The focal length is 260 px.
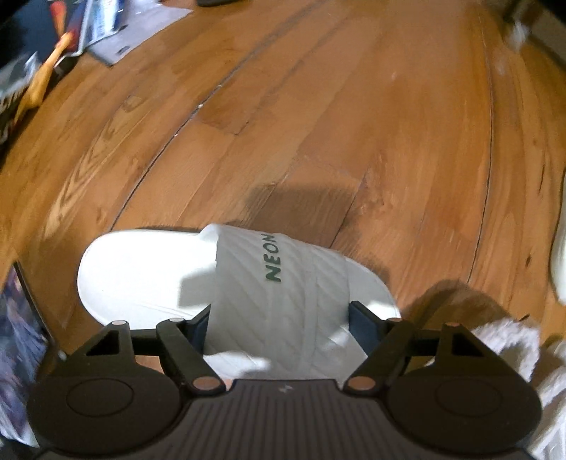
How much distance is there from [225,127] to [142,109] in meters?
0.154

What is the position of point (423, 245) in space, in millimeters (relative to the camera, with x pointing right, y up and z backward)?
(154, -3, -265)

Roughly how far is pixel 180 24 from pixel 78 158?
14.05 inches

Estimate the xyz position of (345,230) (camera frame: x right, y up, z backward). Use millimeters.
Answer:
(64, 12, -271)

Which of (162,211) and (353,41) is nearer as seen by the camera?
(162,211)

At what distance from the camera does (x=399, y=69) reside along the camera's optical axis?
1.103ft

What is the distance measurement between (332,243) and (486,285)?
203mm

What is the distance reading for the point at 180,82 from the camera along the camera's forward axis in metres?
0.336

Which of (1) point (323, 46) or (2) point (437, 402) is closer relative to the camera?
(2) point (437, 402)

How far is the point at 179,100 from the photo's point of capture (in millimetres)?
325

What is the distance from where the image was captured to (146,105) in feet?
1.073

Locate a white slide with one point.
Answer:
(140,276)

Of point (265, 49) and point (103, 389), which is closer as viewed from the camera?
point (103, 389)

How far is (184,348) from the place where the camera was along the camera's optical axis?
0.233 ft

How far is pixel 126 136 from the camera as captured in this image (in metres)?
0.314

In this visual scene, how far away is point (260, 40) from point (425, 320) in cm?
48.3

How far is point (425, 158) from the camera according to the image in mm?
292

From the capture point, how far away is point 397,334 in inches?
3.10
